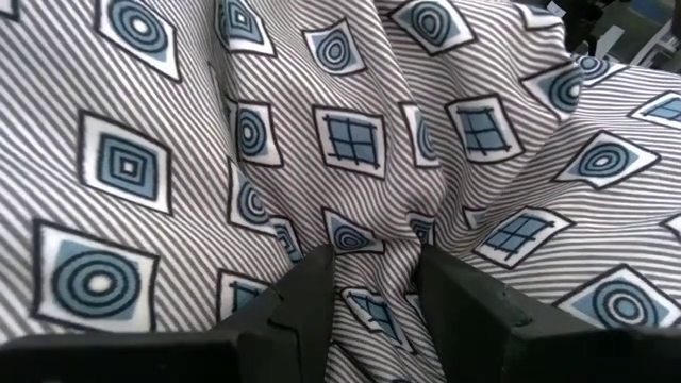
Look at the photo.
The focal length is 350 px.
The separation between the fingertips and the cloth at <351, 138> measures 4 centimeters.
